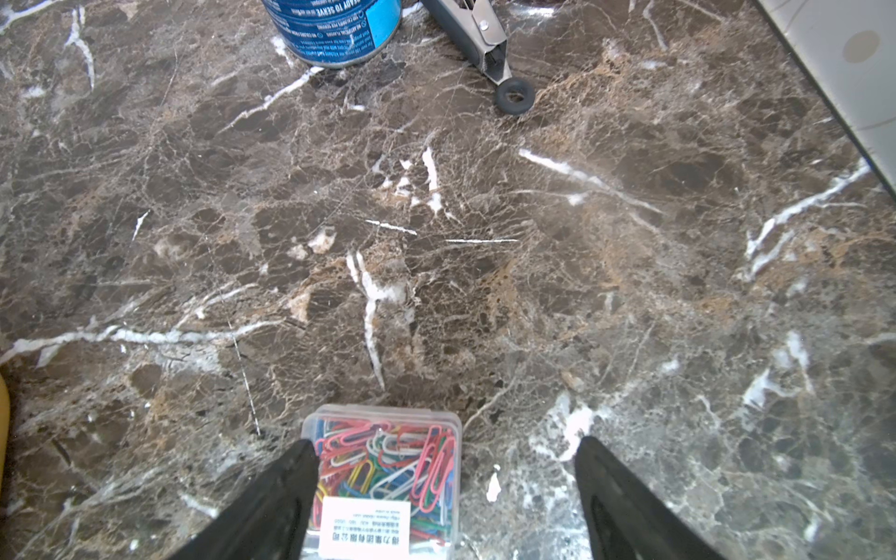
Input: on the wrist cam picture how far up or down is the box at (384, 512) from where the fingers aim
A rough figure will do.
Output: That's 45 millimeters down, gripper frame.
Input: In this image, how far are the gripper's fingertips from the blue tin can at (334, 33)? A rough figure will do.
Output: Distance is 214 millimeters.
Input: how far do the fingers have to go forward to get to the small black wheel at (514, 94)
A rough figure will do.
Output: Roughly 156 millimeters ahead of the tips.
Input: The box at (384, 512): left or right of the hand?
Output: Looks like left.
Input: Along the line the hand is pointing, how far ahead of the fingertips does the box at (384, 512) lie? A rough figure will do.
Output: 10 millimeters in the pointing direction.
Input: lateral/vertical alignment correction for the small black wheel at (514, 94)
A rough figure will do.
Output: The offset is 40 millimeters to the right and 96 millimeters up.
